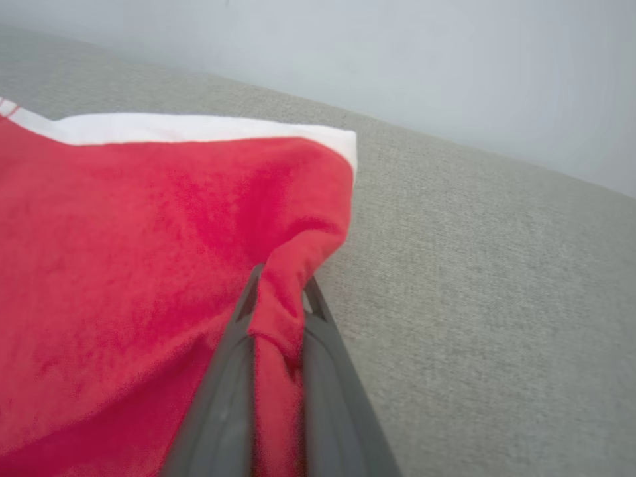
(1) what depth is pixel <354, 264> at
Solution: 6 inches
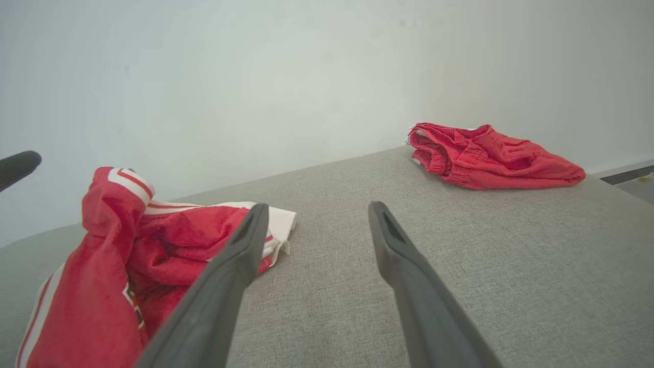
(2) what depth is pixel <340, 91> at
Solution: 22 inches
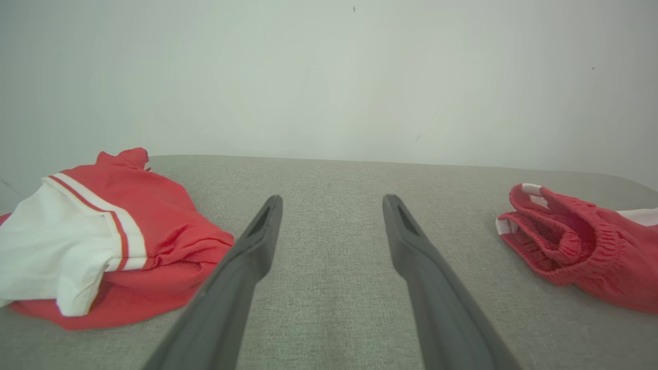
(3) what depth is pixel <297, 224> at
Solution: 11 inches
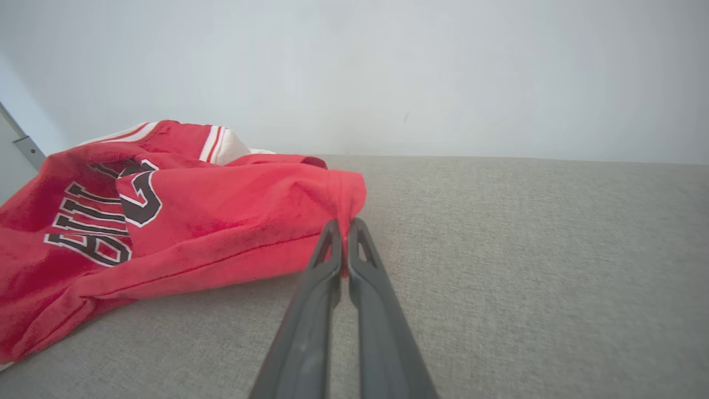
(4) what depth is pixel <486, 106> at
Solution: 17 inches
